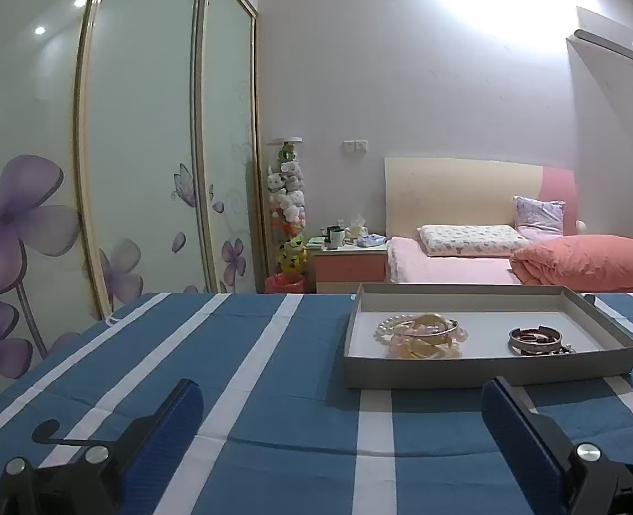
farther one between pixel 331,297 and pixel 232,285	pixel 232,285
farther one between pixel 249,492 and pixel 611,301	pixel 611,301
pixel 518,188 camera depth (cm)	206
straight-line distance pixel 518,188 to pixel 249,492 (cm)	247
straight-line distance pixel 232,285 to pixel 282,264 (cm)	48
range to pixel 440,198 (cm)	218
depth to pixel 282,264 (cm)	230
